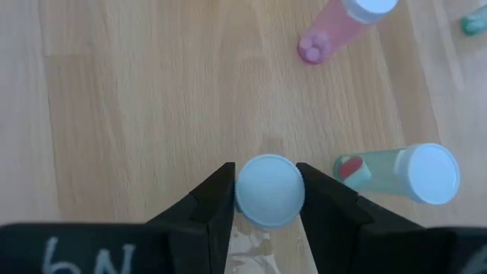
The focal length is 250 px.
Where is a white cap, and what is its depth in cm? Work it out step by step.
Pixel: (269, 186)
Edges: (269, 154), (269, 227)
Span in the image = 227 - 154 = 73 px
True span: about 2.5 cm
Distance from the camera = focal length * true span / span in the image = 250 * 2.5 / 73 = 8.6 cm
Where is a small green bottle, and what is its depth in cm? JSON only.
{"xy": [474, 21], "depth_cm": 25.0}
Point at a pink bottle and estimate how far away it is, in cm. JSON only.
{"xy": [344, 18], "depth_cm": 11.8}
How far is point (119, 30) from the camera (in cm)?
14.9
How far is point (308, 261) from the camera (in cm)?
14.8
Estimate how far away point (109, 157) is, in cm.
13.8
